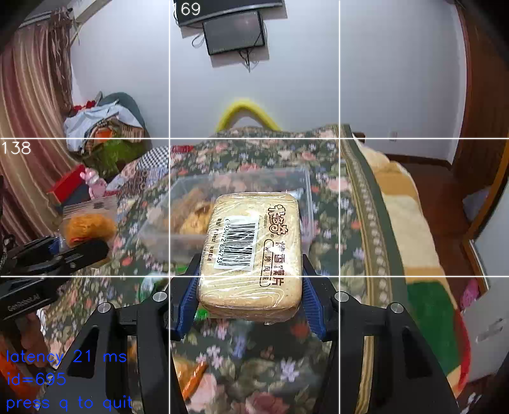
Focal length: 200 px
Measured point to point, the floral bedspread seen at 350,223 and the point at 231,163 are 0.324 m apart.
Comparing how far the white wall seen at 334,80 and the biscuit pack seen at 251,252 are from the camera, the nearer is the biscuit pack.
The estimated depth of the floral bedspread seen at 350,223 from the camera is 0.296 m.
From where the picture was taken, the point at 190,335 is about 0.203 m away.
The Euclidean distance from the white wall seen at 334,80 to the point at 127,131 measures 1.638 m.
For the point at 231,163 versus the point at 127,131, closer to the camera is the point at 231,163.
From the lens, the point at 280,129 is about 1.424 m away.
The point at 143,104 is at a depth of 1.342 m.
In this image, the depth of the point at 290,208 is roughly 0.117 m.
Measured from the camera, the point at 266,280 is 0.094 m away.
